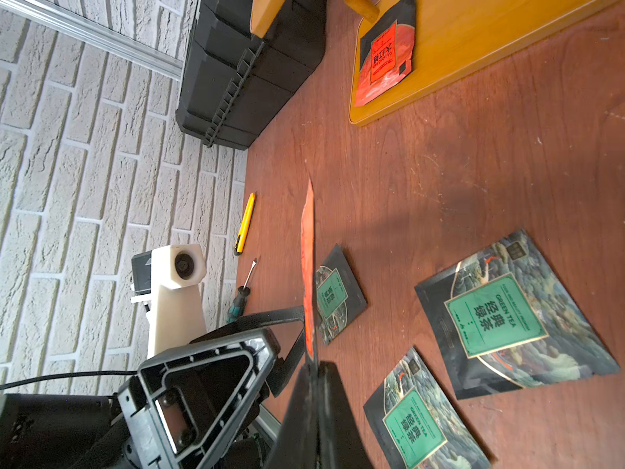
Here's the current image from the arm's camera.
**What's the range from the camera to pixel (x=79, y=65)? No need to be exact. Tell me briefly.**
The depth of pixel (x=79, y=65) is 621 mm.

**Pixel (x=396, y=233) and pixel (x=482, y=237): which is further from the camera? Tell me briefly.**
Looking at pixel (x=396, y=233) and pixel (x=482, y=237), the one further back is pixel (x=396, y=233).

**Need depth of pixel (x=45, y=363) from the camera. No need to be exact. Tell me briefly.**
Looking through the camera, pixel (x=45, y=363) is about 532 mm away.

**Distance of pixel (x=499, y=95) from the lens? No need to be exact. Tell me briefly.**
In this image, the depth of pixel (x=499, y=95) is roughly 188 mm.

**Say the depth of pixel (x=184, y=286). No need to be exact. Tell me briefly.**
The estimated depth of pixel (x=184, y=286) from the camera is 199 mm.

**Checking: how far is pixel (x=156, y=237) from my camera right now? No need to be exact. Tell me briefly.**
Along the camera's viewing axis, pixel (x=156, y=237) is 663 mm out.

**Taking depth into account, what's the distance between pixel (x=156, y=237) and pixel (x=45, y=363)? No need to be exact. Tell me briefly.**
The actual distance between pixel (x=156, y=237) and pixel (x=45, y=363) is close to 298 mm.

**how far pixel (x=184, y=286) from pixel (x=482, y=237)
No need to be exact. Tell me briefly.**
The Euclidean distance from pixel (x=184, y=286) to pixel (x=482, y=237) measures 221 mm.

